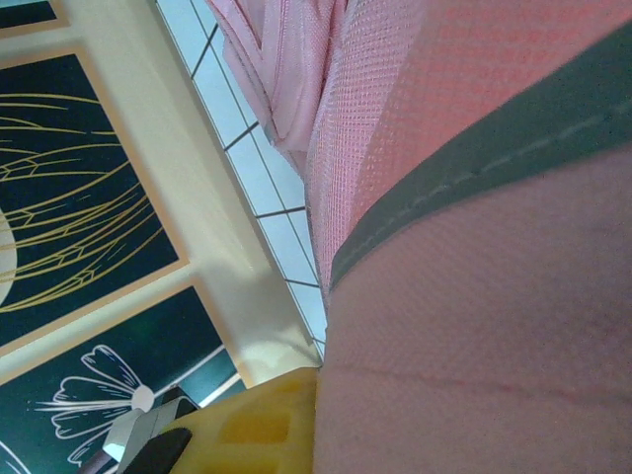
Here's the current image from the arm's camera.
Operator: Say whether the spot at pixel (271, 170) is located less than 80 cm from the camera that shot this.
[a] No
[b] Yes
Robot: [b]
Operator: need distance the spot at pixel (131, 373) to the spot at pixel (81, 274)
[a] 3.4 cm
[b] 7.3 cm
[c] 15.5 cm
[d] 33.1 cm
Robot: [c]
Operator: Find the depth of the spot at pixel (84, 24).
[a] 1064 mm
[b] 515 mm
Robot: [b]
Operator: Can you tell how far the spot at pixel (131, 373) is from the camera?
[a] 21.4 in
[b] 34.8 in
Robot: [a]
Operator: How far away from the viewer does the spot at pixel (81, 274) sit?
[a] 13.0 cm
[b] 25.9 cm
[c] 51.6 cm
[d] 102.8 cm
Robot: [c]
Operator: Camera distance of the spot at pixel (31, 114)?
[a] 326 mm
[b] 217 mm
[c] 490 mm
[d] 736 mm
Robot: [c]
